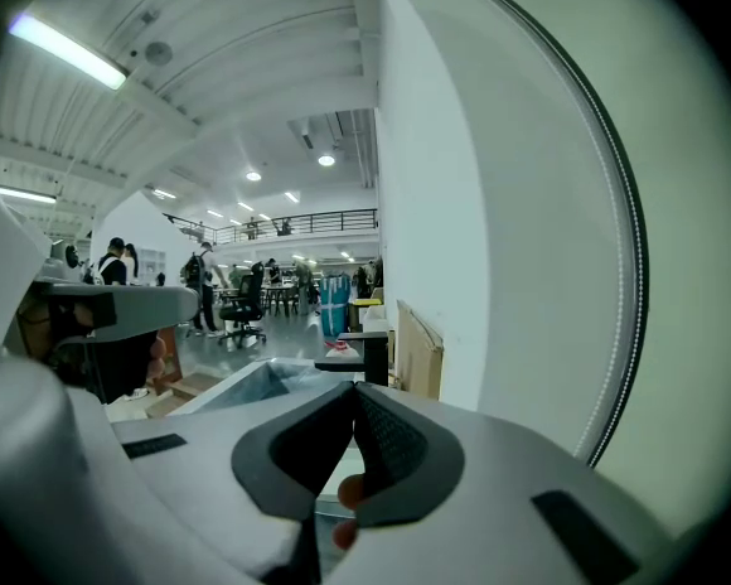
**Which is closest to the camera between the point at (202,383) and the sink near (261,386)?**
sink near (261,386)

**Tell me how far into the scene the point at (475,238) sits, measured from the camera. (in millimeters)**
142

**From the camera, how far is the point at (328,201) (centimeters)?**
628.9

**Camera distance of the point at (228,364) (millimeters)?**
1861

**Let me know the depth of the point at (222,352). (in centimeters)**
220.3

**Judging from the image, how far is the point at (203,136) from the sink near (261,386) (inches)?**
103.6

